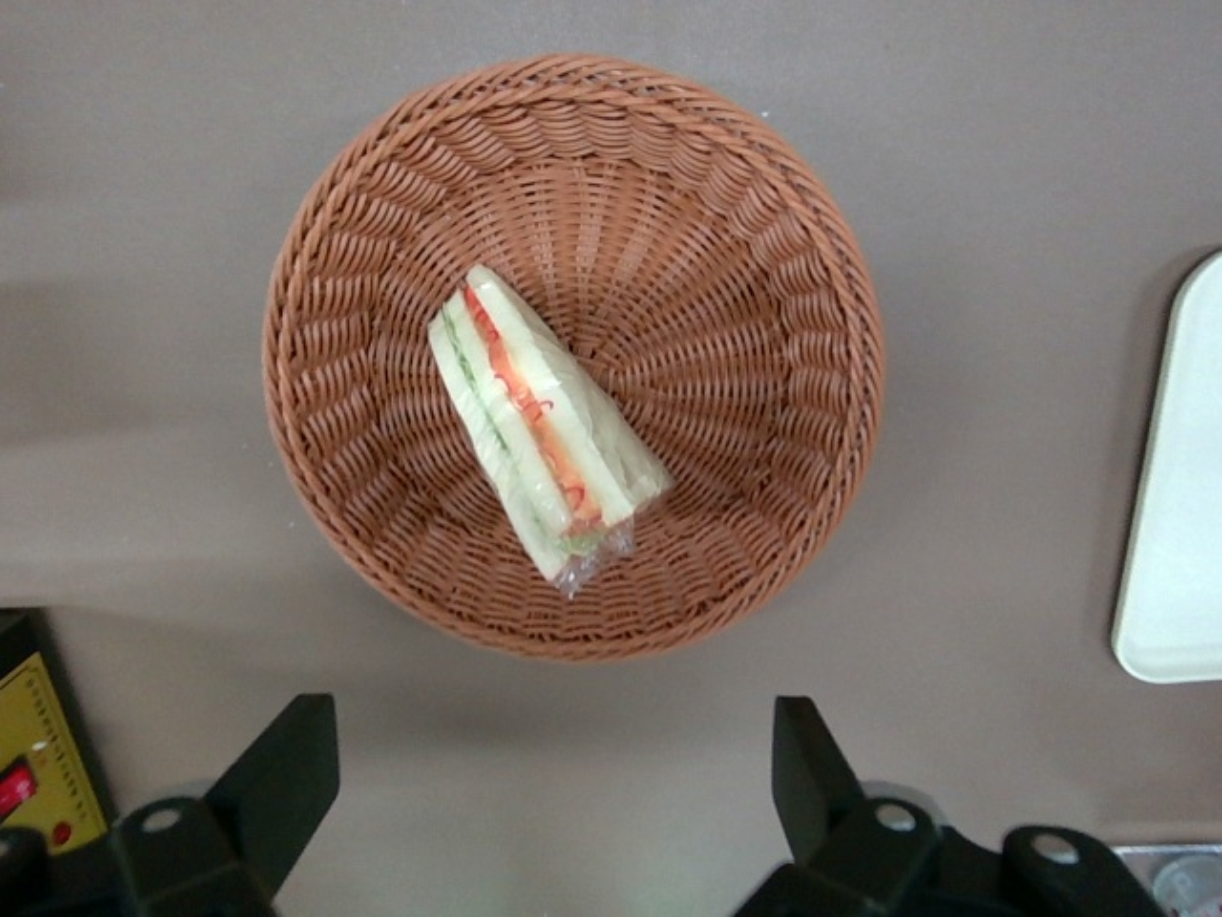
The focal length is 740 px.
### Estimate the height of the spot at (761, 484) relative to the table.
1.8 cm

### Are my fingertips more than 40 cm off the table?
no

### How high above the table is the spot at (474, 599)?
3.8 cm

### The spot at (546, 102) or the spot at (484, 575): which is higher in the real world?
the spot at (546, 102)

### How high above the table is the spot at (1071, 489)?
0.0 cm

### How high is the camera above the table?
39.1 cm

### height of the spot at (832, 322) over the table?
4.8 cm

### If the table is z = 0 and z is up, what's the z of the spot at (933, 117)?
0.0 cm

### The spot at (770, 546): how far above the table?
4.5 cm

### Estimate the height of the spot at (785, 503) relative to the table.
3.8 cm

